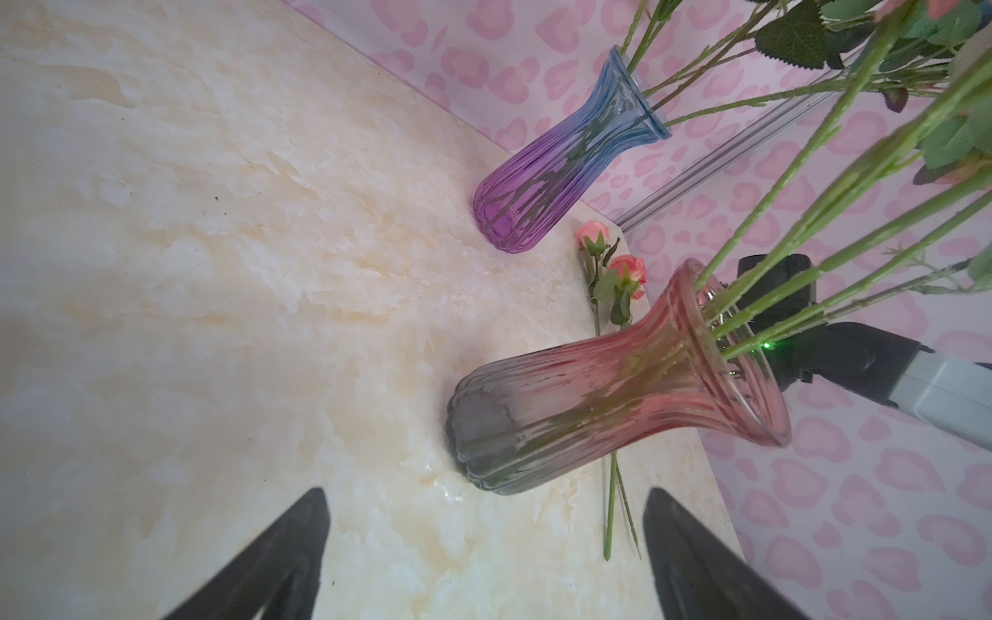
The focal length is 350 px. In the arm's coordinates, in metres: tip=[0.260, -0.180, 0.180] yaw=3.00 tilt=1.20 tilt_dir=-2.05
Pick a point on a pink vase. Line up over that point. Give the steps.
Pink vase: pixel (590, 397)
Spot straight below the gripper: (286, 544)
Error right in the image ≈ 0.121 m
Error up in the image ≈ 0.071 m
Image right, in the arm's axes = (cos(yaw), sin(yaw)) = (cos(3.00), sin(3.00)) = (-0.990, 0.141)
Image up, in the arm's axes = (-sin(yaw), cos(yaw)) = (-0.141, -0.990)
Move = error right · image right + error up · image up = 0.121 · (-0.990, 0.141) + 0.071 · (-0.141, -0.990) = (-0.130, -0.053) m
New position = tip + move = (0.260, -0.180) + (-0.130, -0.053) = (0.130, -0.233) m
Distance to move = √((-0.130)² + (-0.053)²) = 0.140 m
Lined up before the move (within 0.02 m)? 0.140 ≥ 0.02, so no
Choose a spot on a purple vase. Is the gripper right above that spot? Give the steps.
Purple vase: pixel (558, 160)
Spot straight below the gripper: (286, 544)
Error right in the image ≈ 0.149 m
Error up in the image ≈ 0.338 m
Image right, in the arm's axes = (cos(yaw), sin(yaw)) = (cos(3.00), sin(3.00)) = (-0.990, 0.141)
Image up, in the arm's axes = (-sin(yaw), cos(yaw)) = (-0.141, -0.990)
Move = error right · image right + error up · image up = 0.149 · (-0.990, 0.141) + 0.338 · (-0.141, -0.990) = (-0.195, -0.314) m
New position = tip + move = (0.260, -0.180) + (-0.195, -0.314) = (0.065, -0.494) m
Distance to move = √((-0.195)² + (-0.314)²) = 0.370 m
Lined up (within 0.02 m)? 0.370 ≥ 0.02, so no
